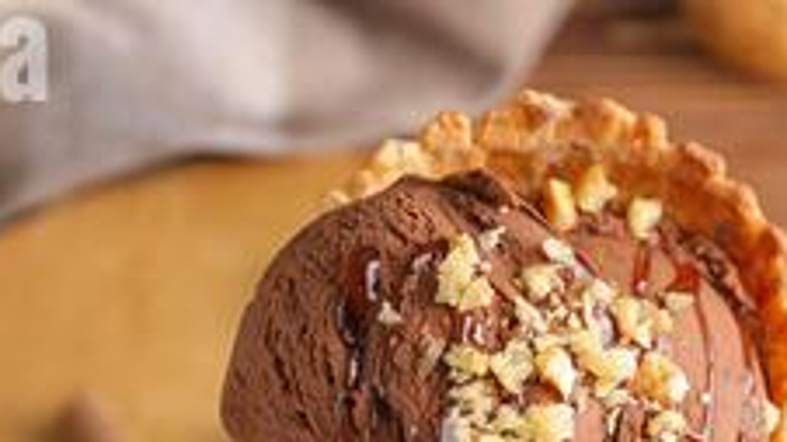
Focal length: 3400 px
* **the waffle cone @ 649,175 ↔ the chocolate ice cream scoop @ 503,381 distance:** 0.052 m
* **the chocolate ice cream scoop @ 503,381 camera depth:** 0.463 m
